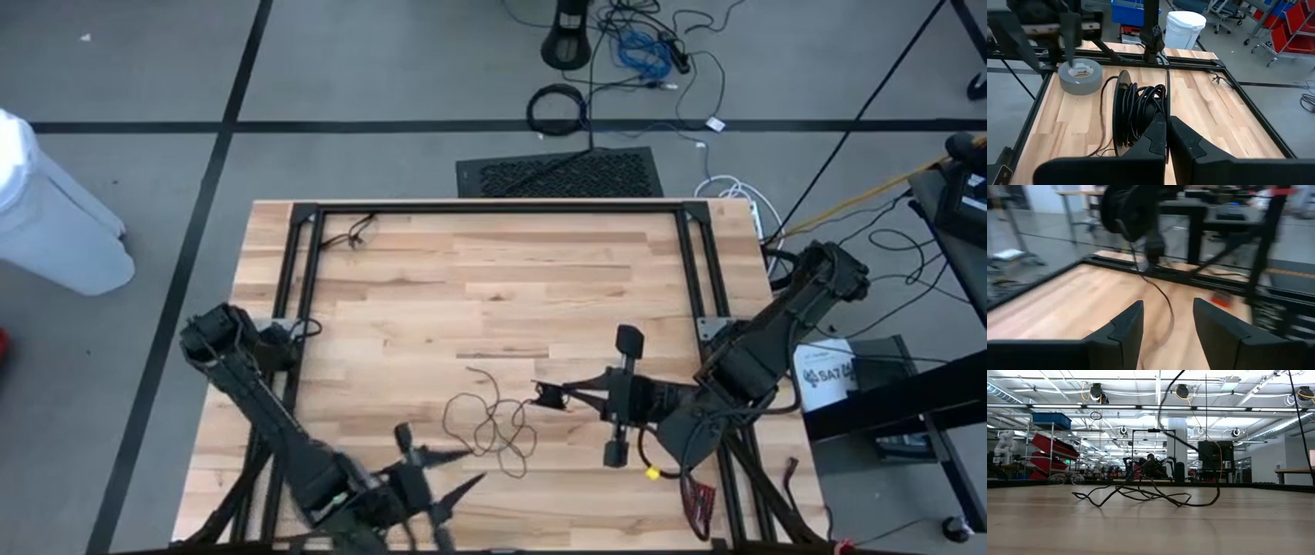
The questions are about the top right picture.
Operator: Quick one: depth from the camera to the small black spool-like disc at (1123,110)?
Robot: Approximately 12.4 centimetres.
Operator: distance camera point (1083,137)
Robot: Approximately 42.8 centimetres.
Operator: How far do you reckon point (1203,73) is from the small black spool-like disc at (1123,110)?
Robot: Approximately 69.4 centimetres.
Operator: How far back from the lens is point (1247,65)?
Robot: Approximately 262.8 centimetres.
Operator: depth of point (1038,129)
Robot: Approximately 41.8 centimetres.
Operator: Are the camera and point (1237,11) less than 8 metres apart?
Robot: Yes.
